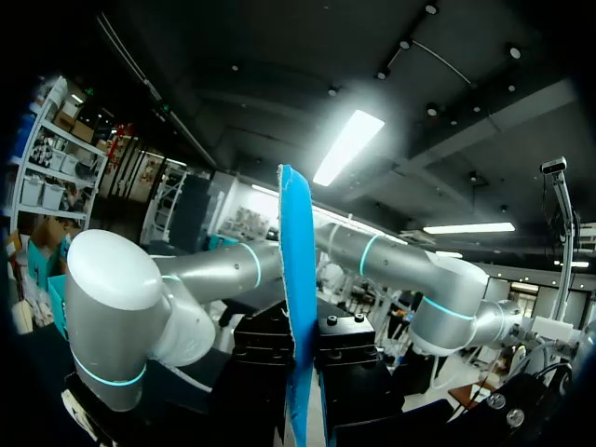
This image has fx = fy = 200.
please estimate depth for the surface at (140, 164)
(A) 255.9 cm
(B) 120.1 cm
A

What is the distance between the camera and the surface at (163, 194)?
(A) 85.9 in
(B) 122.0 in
B

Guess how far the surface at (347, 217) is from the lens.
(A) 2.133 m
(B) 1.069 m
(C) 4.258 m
C

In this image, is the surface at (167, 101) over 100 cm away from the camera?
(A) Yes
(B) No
A

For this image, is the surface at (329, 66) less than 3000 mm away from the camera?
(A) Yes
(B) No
A

